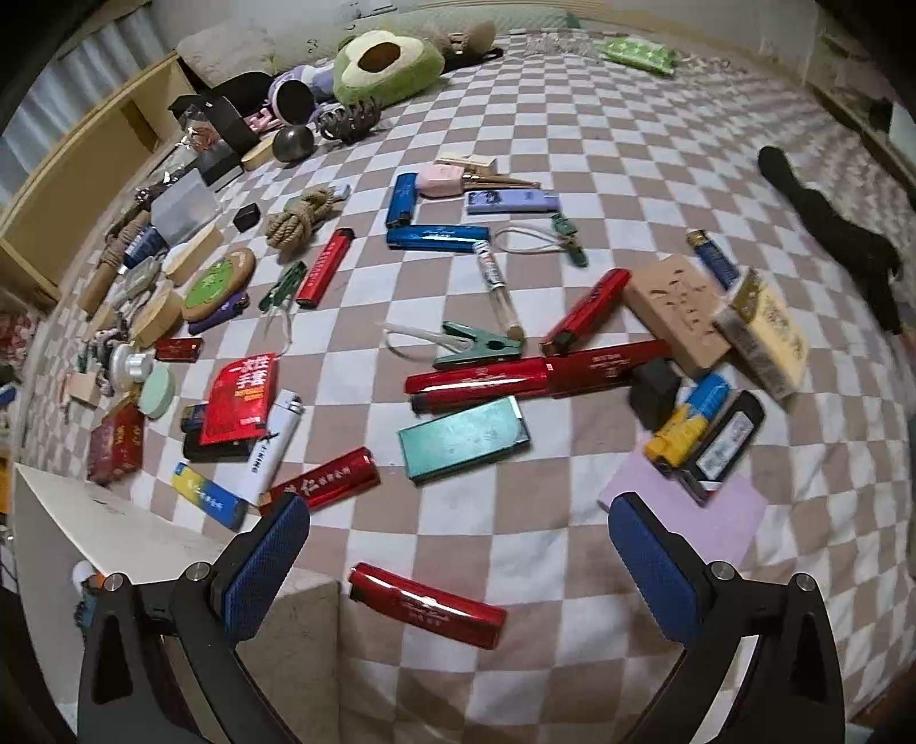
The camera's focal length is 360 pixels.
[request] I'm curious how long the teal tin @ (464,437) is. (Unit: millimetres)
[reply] 68 millimetres or so.
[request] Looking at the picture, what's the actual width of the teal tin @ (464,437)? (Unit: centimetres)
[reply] Just about 3.0 centimetres.
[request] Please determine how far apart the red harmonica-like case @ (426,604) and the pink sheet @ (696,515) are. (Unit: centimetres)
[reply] Somewhere around 14.8 centimetres.
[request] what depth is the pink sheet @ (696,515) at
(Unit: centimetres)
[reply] The pink sheet @ (696,515) sits about 15.2 centimetres away.
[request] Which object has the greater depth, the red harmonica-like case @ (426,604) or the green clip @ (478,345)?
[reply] I think the green clip.
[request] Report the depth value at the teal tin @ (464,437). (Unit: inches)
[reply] 7.3 inches from the camera.
